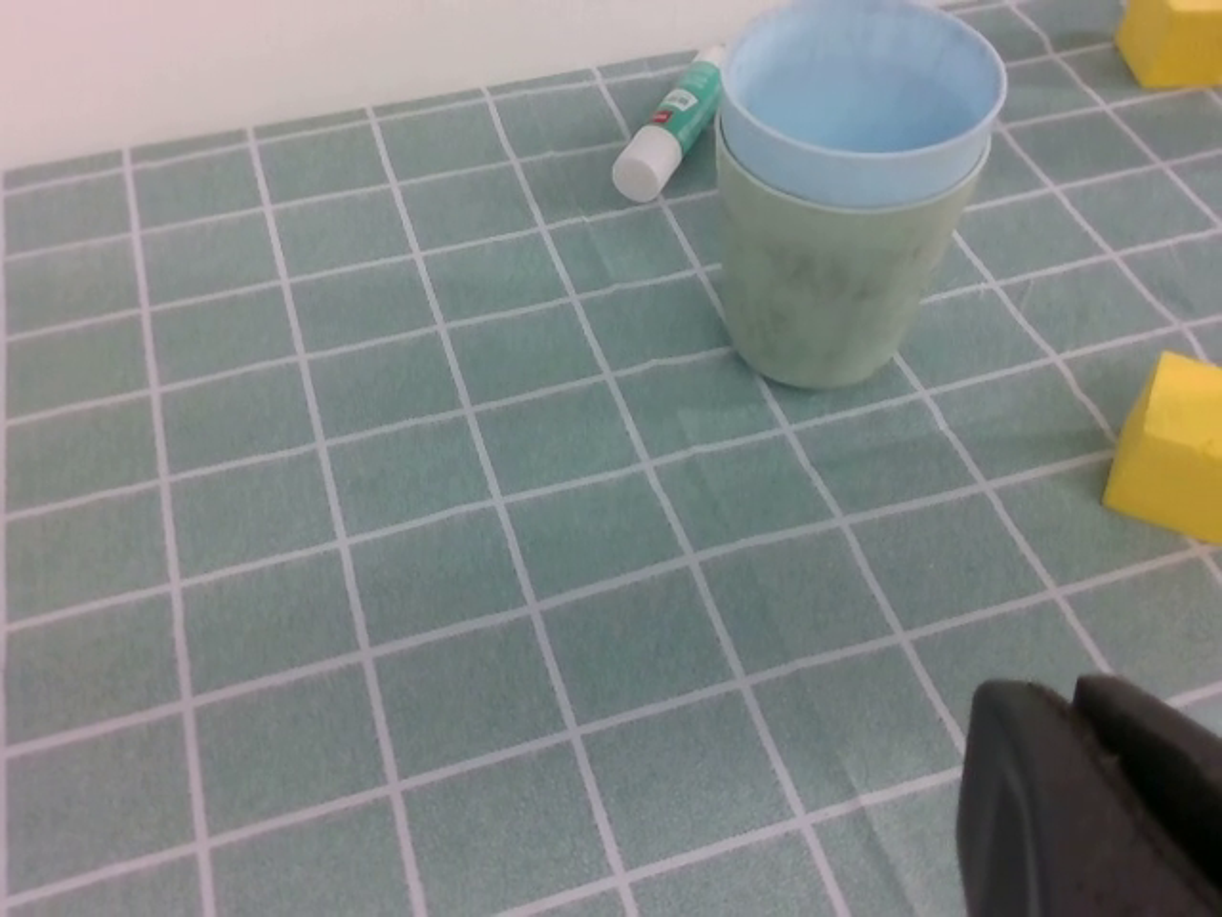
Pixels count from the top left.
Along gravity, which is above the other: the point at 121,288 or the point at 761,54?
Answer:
point at 761,54
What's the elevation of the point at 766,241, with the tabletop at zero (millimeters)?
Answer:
67
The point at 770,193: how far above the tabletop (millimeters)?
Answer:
85
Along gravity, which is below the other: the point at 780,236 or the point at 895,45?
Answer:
point at 780,236
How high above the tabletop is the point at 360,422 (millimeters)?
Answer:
0
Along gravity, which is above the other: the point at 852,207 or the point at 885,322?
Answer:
point at 852,207
